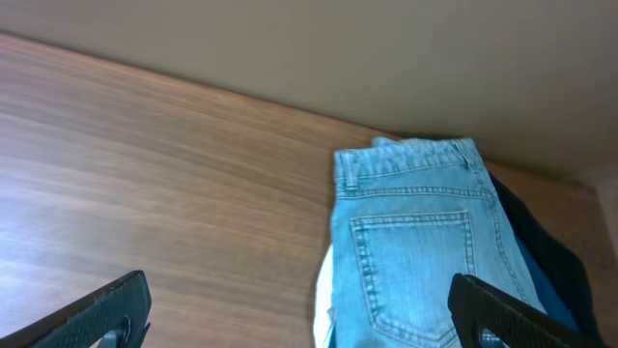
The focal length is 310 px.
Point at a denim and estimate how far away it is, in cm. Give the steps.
Location: (421, 230)
Opposite edges: (333, 246), (515, 240)
Span in the image = sqrt((515 - 333)**2 + (246 - 240)**2) = 182 px
Physical span ~ 21.1 cm
Depth = focal length * physical span / span in the image = 310 * 21.1 / 182 = 35.9 cm
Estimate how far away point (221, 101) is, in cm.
38.7
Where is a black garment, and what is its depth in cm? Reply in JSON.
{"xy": [561, 265], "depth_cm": 37.8}
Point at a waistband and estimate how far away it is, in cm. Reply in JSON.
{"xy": [412, 154], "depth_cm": 38.1}
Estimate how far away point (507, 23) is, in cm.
26.3
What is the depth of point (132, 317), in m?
0.09
